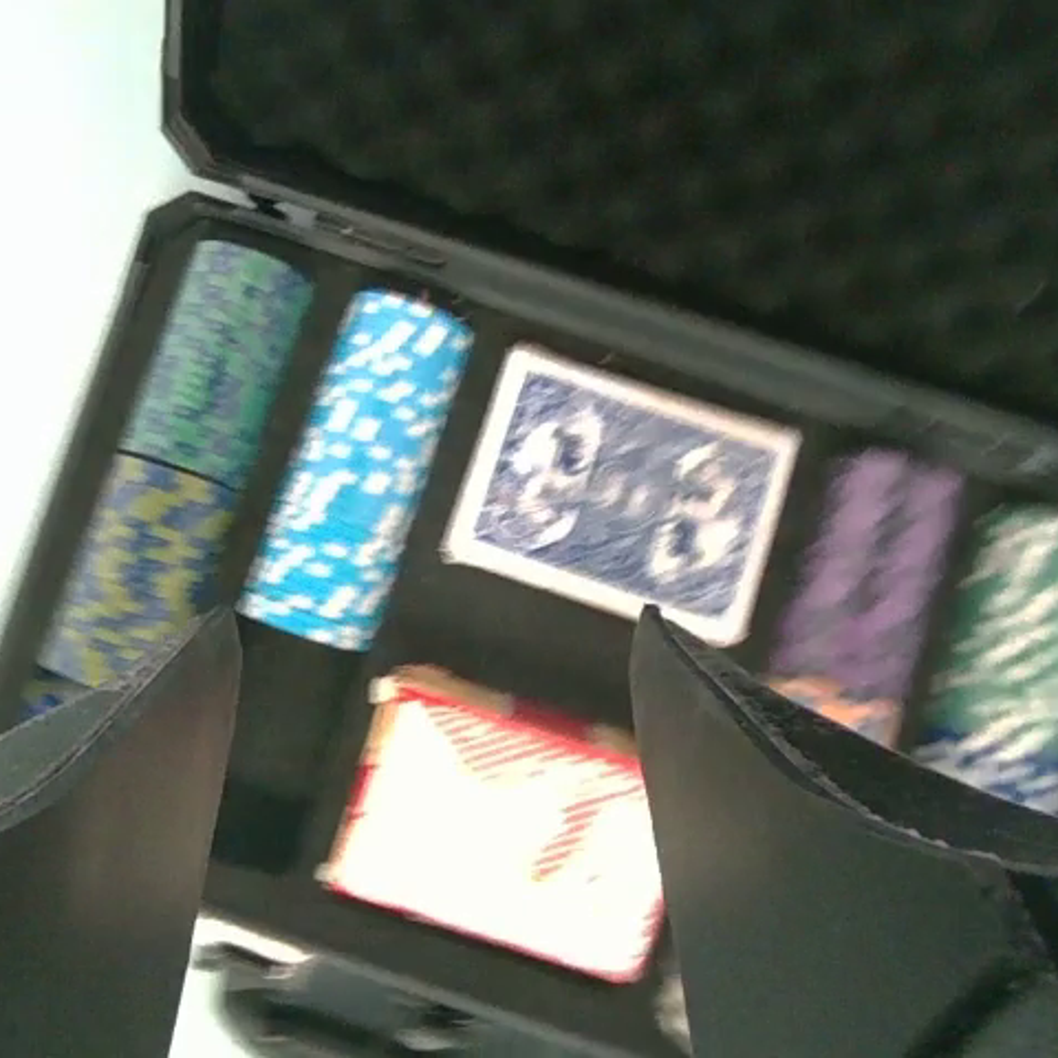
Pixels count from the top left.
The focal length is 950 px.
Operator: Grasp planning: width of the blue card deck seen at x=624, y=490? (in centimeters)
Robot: 9.1 centimeters.
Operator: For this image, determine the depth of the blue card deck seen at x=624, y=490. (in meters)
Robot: 0.283 meters.
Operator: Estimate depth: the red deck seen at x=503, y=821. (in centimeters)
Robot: 27.3 centimeters.
